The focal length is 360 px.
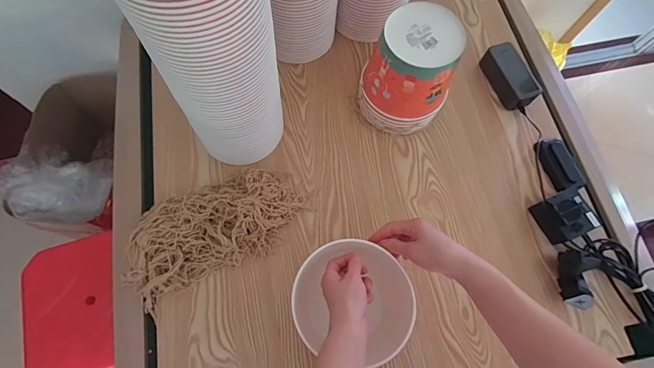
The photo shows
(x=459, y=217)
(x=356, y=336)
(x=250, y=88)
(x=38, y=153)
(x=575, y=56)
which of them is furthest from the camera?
(x=575, y=56)

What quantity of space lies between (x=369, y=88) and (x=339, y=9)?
7.82 inches

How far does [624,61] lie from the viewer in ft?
6.18

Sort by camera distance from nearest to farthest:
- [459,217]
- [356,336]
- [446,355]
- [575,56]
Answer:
[356,336], [446,355], [459,217], [575,56]

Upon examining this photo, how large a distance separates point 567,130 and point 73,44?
1.29 m

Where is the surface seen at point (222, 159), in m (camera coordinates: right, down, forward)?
(-0.200, -0.048, 0.671)

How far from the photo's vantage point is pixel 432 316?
0.61 m

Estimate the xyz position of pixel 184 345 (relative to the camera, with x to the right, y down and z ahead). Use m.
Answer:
(-0.231, 0.260, 0.573)

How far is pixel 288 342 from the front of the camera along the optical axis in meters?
0.59

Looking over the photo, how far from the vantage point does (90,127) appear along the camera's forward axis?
111.5 centimetres

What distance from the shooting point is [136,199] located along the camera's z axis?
0.65 meters

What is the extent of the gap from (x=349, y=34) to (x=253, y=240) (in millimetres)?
493

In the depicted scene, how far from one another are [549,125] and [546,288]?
0.33 metres

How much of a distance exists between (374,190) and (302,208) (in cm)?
14.2

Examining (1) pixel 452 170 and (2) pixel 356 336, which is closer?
(2) pixel 356 336

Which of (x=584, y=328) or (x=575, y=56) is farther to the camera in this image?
(x=575, y=56)

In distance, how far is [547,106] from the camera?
30.13 inches

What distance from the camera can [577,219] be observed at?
0.63 metres

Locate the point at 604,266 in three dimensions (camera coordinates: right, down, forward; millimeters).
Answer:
(482, 143, 657)

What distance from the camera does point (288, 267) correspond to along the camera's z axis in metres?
0.63

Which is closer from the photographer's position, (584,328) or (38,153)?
(584,328)

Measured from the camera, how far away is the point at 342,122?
2.370ft

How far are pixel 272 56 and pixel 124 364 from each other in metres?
0.54
